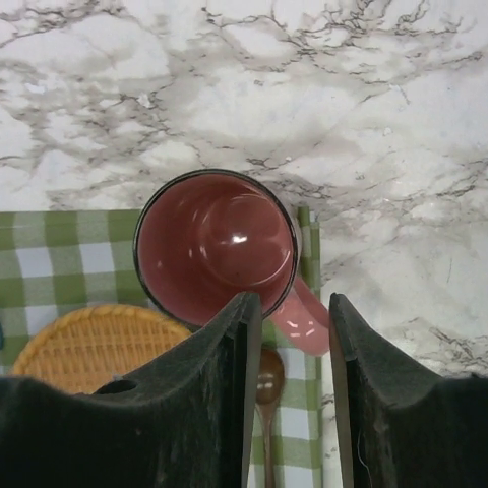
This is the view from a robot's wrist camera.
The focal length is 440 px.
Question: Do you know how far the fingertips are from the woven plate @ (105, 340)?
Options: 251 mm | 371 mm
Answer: 251 mm

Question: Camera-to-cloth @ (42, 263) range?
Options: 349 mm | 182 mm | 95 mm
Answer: 349 mm

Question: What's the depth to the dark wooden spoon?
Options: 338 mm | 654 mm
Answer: 338 mm

